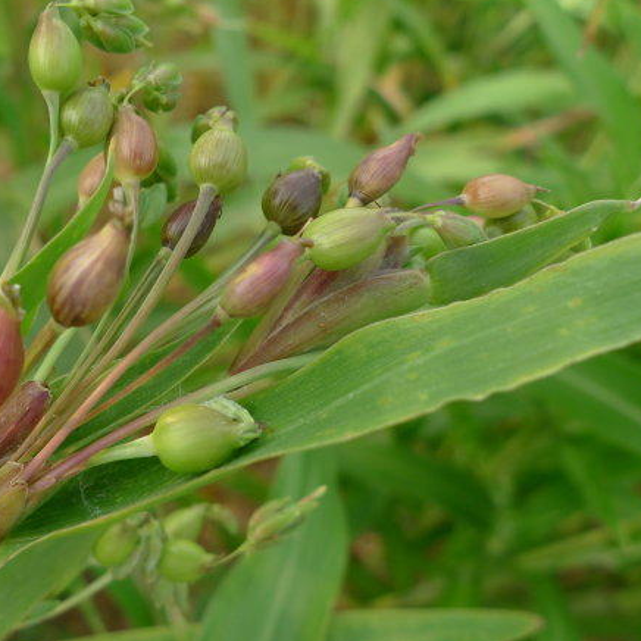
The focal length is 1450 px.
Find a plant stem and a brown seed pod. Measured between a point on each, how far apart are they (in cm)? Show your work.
Plant stem: at (152, 415), depth: about 13.6 cm
Brown seed pod: at (88, 277), depth: about 12.9 cm
Difference in the image plane: about 1.4 cm
Depth difference = 13.6 - 12.9 = 0.7 cm
Straight-line distance = sqrt(difference in the image plane^2 + depth difference^2) = sqrt(1.4^2 + 0.7^2) = 1.6 cm
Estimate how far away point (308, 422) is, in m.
0.13
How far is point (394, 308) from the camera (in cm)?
13.9
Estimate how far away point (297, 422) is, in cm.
13.5
